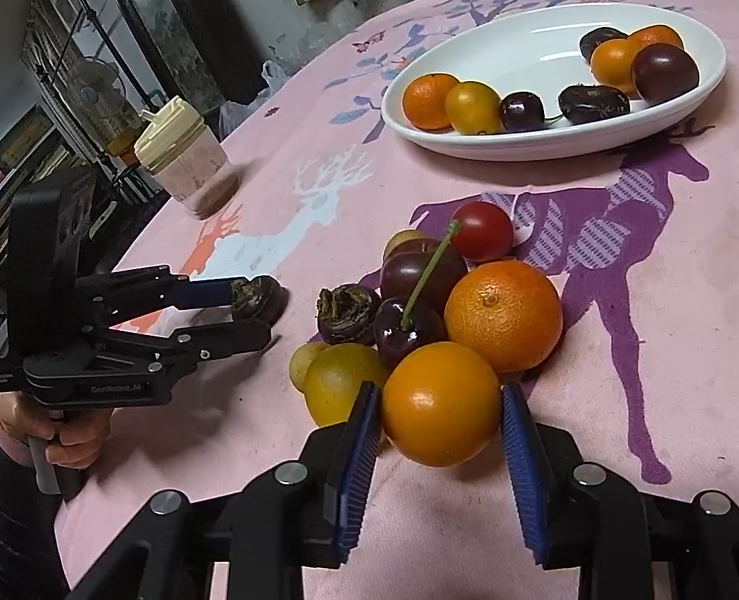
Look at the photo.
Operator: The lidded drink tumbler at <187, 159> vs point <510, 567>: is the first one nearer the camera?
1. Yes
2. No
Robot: 2.
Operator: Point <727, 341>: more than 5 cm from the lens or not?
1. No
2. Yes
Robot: 2.
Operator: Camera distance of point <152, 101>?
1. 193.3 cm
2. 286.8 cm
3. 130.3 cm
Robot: 1.
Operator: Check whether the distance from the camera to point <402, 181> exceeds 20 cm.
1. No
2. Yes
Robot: 2.
